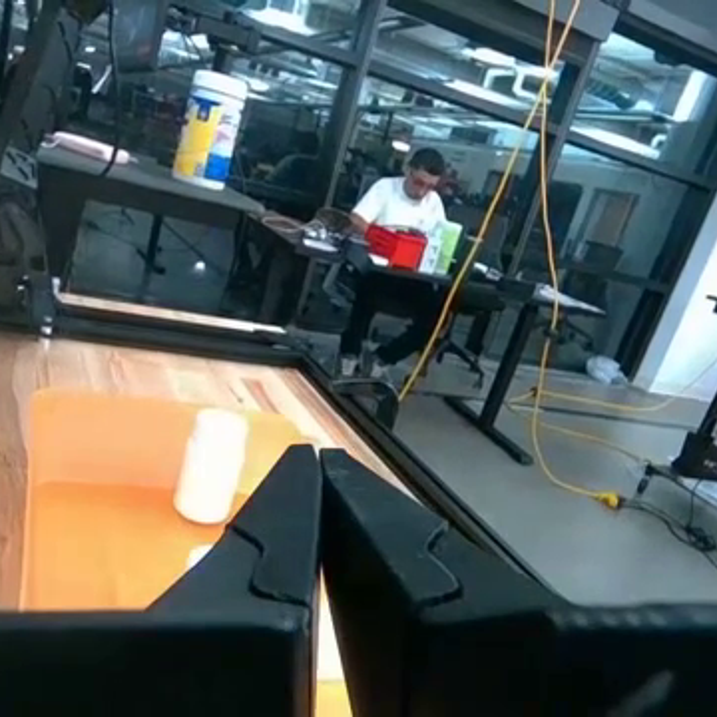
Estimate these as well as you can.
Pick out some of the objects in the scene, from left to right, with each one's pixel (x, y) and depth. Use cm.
- orange plastic bin: [104, 530]; 41.3 cm
- white container: [204, 156]; 134.9 cm
- white container: [214, 459]; 44.0 cm
- black standing desk: [283, 281]; 260.4 cm
- black standing desk: [484, 287]; 296.2 cm
- office chair: [578, 281]; 433.7 cm

